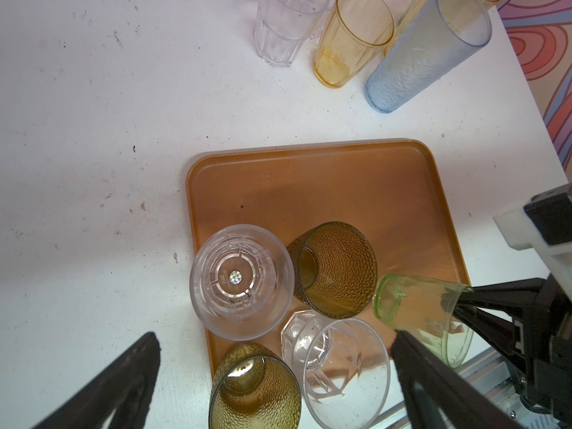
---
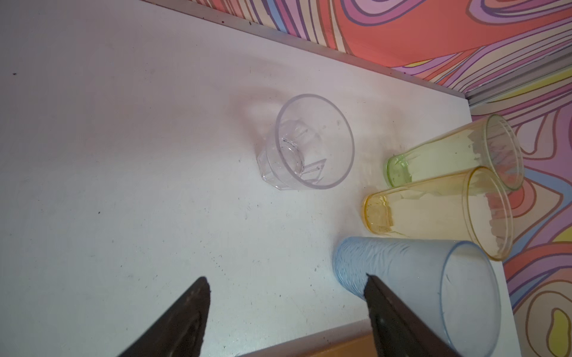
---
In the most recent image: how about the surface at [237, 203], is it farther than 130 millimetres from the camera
Yes
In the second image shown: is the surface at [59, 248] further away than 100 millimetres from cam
Yes
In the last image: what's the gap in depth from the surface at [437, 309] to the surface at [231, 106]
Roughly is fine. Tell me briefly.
About 107 millimetres further away.
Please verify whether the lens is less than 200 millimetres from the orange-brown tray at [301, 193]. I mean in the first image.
No
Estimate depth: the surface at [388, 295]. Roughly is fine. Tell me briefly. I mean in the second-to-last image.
Somewhere near 280 millimetres.
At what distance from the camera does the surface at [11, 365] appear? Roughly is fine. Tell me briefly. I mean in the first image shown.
Estimated at 202 millimetres.
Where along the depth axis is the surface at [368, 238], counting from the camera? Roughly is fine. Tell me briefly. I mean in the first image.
Looks like 341 millimetres.
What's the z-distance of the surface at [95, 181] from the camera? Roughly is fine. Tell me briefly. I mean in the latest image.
I'd say 182 millimetres.
